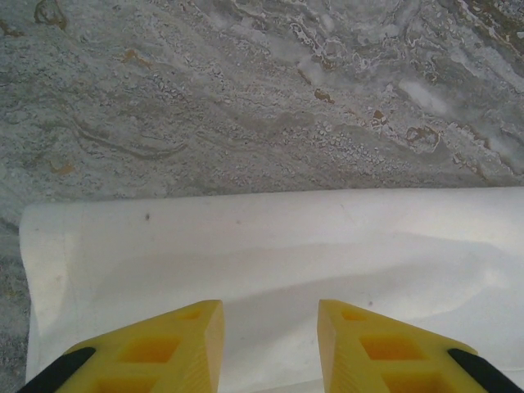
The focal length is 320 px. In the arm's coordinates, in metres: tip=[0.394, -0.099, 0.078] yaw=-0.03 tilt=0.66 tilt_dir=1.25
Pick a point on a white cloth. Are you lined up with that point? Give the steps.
White cloth: at (428, 258)
Going straight down, the gripper lands at: (245, 296)
Error right in the image ~ 0.094 m
Error up in the image ~ 0.017 m
Image right, in the arm's axes = (cos(yaw), sin(yaw)) = (cos(-0.03), sin(-0.03)) = (1.000, -0.030)
Image up, in the arm's axes = (-sin(yaw), cos(yaw)) = (0.030, 1.000)
Move = error right * image right + error up * image up = 0.094 * (1.000, -0.030) + 0.017 * (0.030, 1.000) = (0.095, 0.014) m
New position = tip + move = (0.394, -0.099) + (0.095, 0.014) = (0.489, -0.085) m
Length of the move = sqrt(0.095**2 + 0.014**2) = 0.096 m
Lined up (within 0.02 m)? 0.096 >= 0.02, so no
